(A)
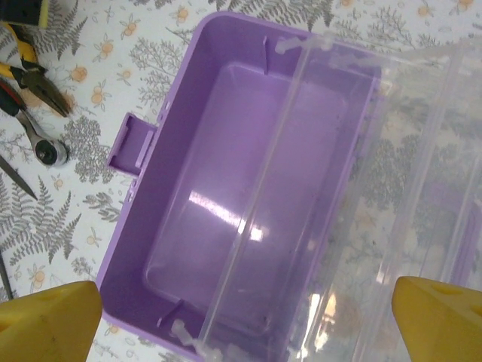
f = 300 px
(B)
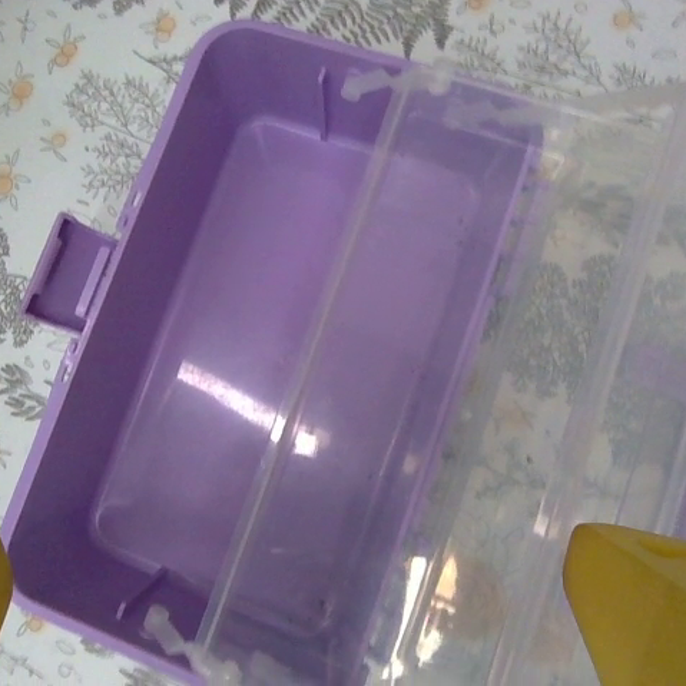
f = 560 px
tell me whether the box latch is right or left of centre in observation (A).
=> left
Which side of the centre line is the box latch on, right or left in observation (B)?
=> left
